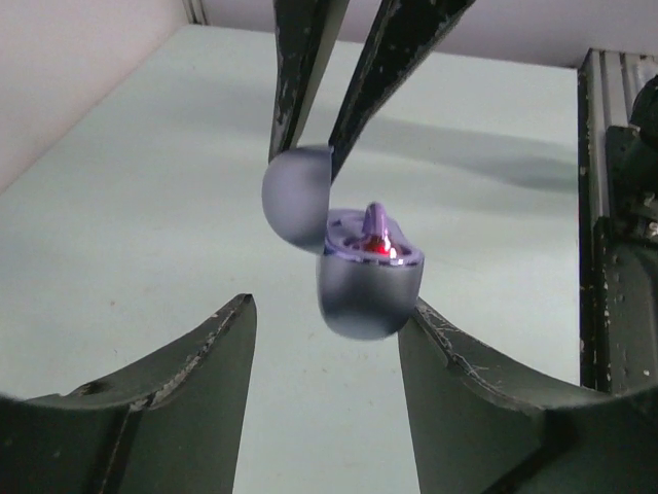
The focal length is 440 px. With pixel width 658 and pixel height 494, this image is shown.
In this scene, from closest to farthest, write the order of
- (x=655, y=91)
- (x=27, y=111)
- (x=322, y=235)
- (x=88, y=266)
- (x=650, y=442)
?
1. (x=650, y=442)
2. (x=322, y=235)
3. (x=655, y=91)
4. (x=88, y=266)
5. (x=27, y=111)

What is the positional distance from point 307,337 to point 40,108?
0.512m

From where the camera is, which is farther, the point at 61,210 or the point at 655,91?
the point at 61,210

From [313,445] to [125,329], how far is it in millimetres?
220

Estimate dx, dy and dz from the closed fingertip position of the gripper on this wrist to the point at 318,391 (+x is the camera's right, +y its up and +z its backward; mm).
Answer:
(-8, -109, -244)

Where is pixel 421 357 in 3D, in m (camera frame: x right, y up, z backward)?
(0.022, -0.026, -0.105)

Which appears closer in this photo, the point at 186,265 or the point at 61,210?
the point at 186,265

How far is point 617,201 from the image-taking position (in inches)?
19.59

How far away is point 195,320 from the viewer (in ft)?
1.458

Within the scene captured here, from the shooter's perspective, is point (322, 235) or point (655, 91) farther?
point (655, 91)

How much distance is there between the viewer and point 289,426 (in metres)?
0.376

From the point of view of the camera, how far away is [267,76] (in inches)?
28.37

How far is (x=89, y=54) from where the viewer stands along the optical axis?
671 millimetres

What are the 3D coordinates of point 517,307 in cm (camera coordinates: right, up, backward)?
(18.6, -5.9, -43.6)

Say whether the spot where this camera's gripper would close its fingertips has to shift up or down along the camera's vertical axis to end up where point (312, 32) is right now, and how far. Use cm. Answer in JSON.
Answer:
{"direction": "up", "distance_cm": 7.5}

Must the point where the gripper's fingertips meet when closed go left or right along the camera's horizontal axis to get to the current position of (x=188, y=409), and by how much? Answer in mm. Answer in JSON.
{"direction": "left", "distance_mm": 24}

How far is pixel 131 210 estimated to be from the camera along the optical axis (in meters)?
0.546

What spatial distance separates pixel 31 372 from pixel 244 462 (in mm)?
230

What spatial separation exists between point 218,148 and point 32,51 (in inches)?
10.84

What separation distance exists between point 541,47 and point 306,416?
70.3 centimetres

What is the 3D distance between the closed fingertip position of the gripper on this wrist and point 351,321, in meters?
0.032

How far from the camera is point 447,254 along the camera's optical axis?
480mm

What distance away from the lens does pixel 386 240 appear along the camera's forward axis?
11.6 cm

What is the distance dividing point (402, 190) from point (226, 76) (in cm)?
38.1

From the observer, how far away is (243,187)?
0.560m

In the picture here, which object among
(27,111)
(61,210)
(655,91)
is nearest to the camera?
(655,91)

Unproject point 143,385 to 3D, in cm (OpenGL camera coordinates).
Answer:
(-3.1, -2.3, -7.5)
